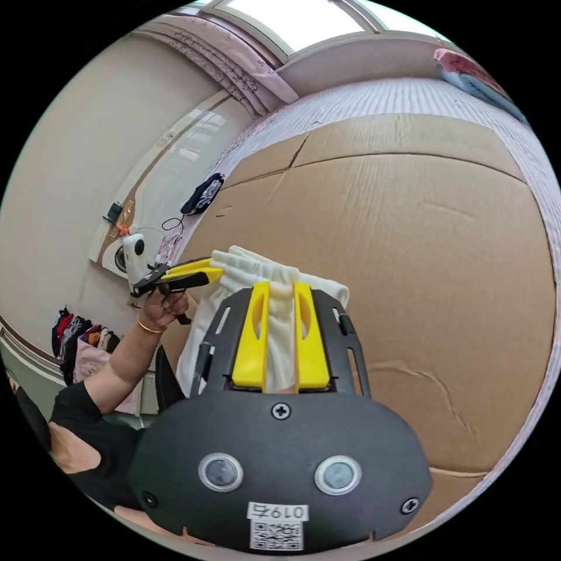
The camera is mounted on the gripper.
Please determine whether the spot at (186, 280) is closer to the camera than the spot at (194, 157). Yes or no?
yes
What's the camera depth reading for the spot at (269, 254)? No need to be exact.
608 mm
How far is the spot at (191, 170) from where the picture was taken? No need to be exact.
2174 mm
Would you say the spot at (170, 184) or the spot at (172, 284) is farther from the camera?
the spot at (170, 184)
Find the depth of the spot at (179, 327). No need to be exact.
824 mm
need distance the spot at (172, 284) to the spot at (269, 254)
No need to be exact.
363 mm
